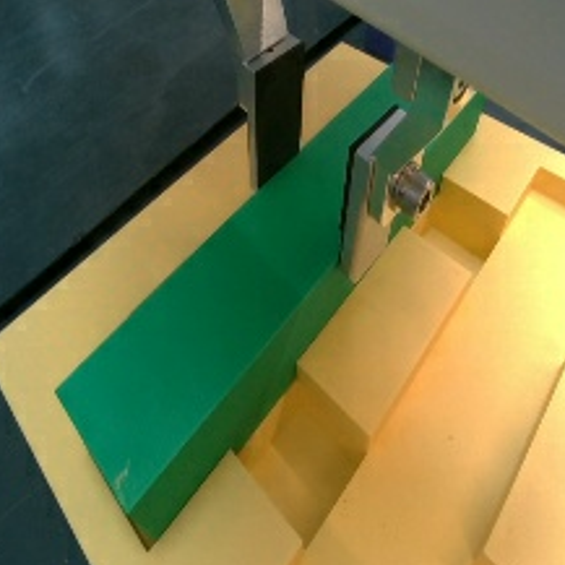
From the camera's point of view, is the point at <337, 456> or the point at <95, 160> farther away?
the point at <95, 160>

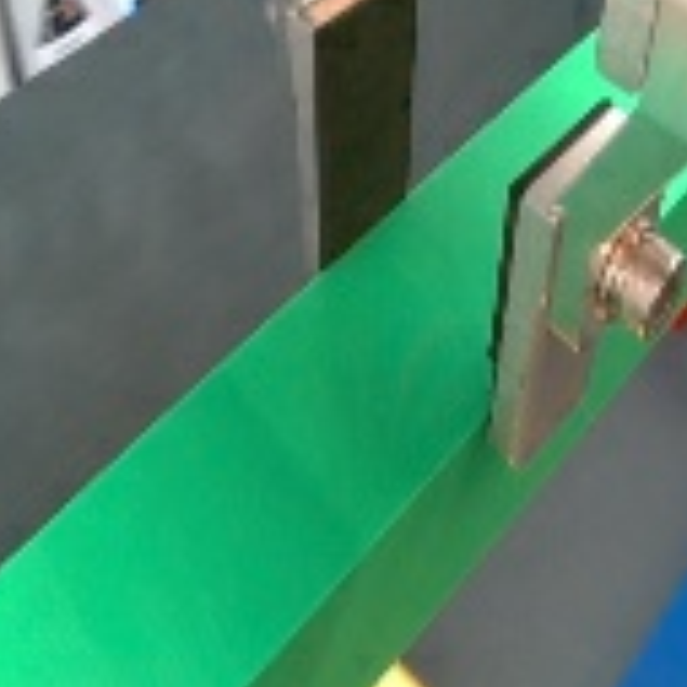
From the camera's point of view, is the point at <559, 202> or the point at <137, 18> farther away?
the point at <137, 18>

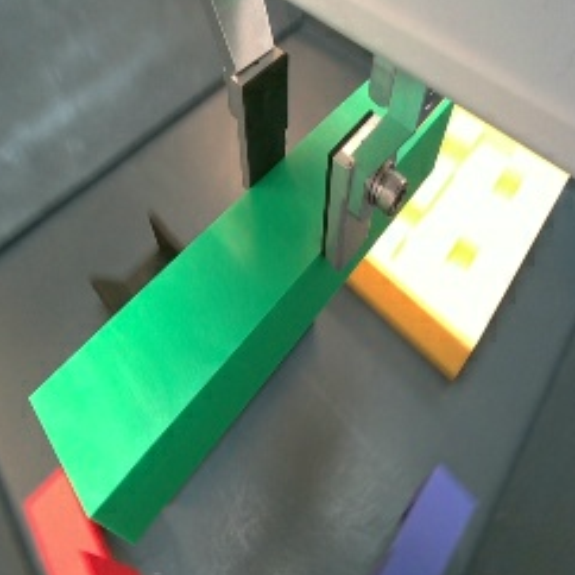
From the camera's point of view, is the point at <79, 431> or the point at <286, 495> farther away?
the point at <286, 495>

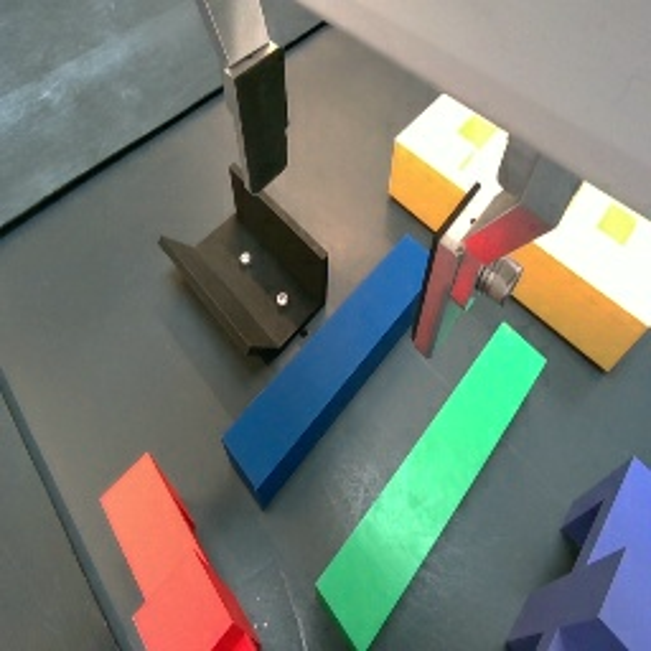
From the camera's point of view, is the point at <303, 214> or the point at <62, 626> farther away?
the point at <303, 214>

